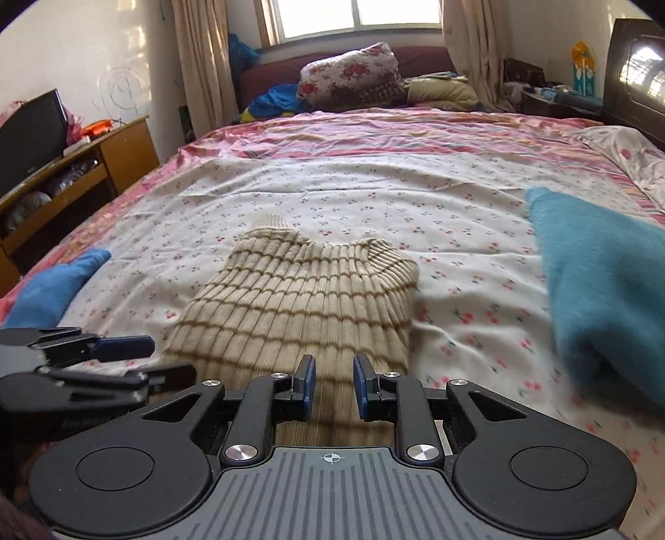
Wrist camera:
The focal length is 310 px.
Question: Can you tell if point (249, 425) is more than 0.41 feet away from the camera? (Y/N)
Answer: N.

Question: How far is the wooden desk at (83, 166) located from point (301, 77)?
Answer: 4 feet.

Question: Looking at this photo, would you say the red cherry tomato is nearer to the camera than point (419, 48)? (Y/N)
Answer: Can't see any red cherry tomato.

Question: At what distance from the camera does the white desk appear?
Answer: No white desk in view.

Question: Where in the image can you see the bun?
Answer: Bun not found.

